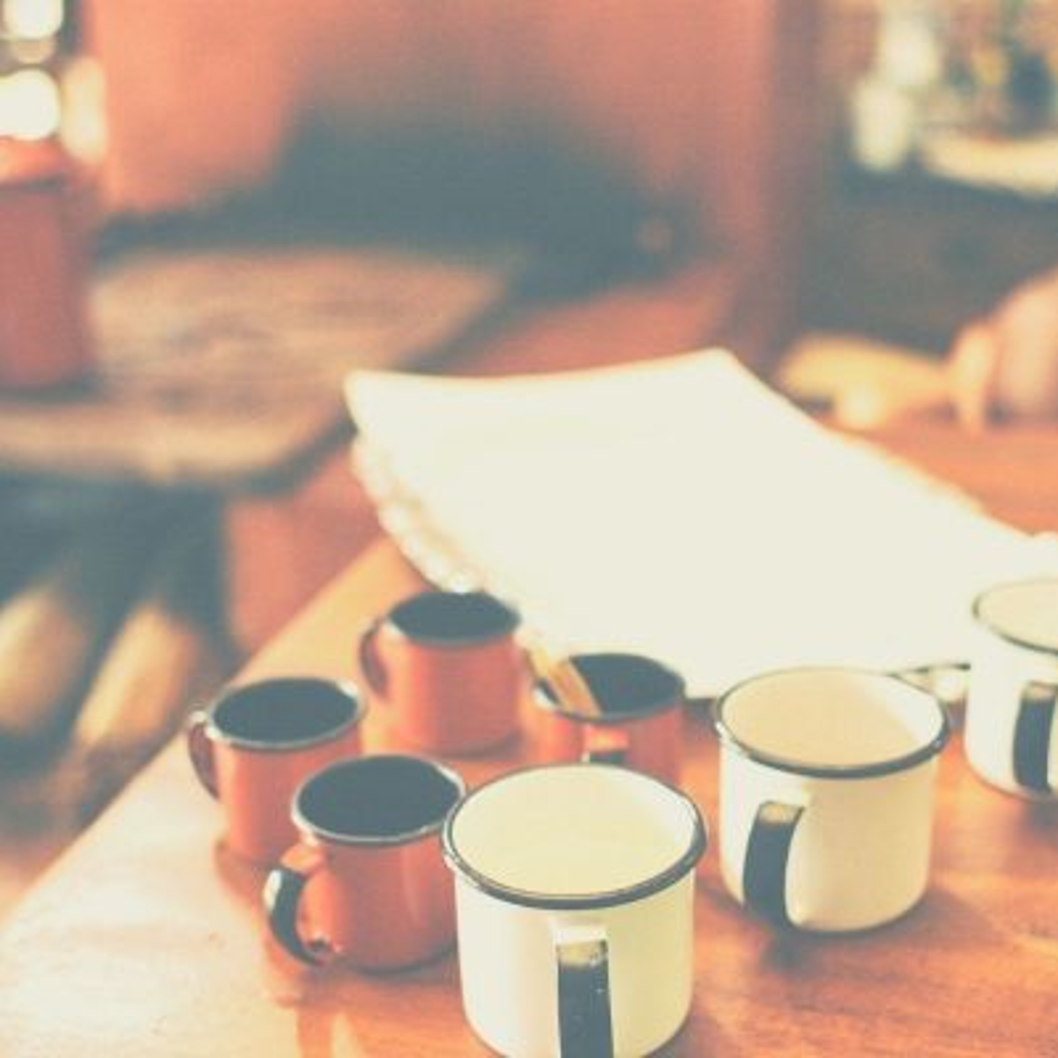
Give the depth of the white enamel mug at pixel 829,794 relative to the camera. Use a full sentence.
From the look of it, the white enamel mug at pixel 829,794 is 747 millimetres from the camera.
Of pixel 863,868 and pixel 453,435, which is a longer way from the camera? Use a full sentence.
Of pixel 863,868 and pixel 453,435, the one sitting further away is pixel 453,435.
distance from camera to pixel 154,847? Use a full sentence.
The distance between the lens and pixel 154,847 is 825 millimetres.
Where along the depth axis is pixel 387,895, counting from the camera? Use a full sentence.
The distance from the camera to pixel 387,895 comes out to 743 millimetres.
